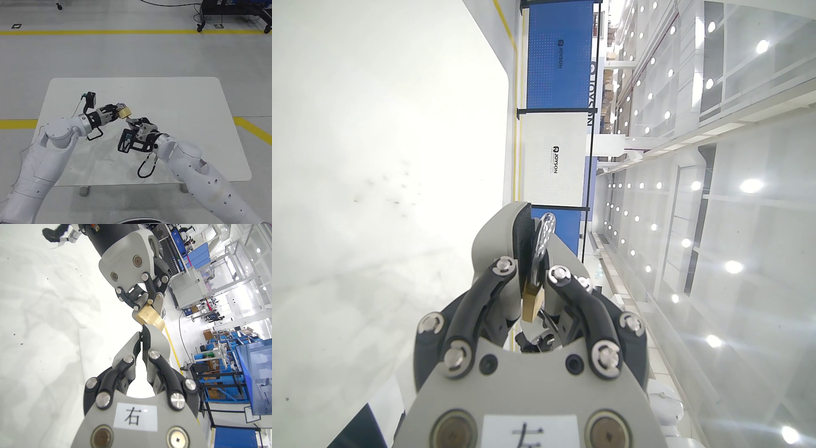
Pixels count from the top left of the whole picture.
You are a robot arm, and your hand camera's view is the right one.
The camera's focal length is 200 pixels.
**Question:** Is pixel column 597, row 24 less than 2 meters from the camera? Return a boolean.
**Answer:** False

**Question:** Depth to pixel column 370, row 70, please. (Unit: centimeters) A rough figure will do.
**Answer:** That's 19 centimeters.

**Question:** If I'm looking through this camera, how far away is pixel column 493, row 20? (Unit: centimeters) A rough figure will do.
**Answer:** Its depth is about 191 centimeters.

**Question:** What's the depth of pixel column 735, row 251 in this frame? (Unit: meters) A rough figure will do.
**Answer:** Maybe 5.04 meters.

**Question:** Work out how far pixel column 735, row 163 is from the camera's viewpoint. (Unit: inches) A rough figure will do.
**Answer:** Its depth is about 203 inches.

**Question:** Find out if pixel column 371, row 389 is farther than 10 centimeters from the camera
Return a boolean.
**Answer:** True

